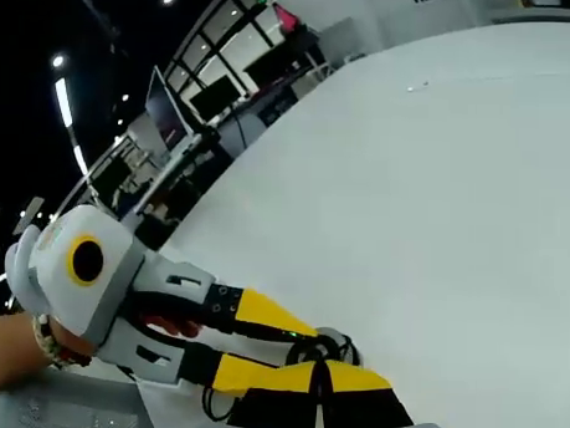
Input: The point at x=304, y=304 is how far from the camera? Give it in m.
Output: It's roughly 0.188 metres from the lens.
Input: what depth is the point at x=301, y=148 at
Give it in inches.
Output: The point at x=301, y=148 sits about 17.4 inches away.
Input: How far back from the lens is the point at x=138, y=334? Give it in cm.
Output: 12.2 centimetres.
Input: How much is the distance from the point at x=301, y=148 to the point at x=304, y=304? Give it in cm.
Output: That's roughly 31.1 centimetres.
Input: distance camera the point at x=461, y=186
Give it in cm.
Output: It's about 17.3 centimetres away.
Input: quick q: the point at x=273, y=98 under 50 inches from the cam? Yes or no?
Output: No.
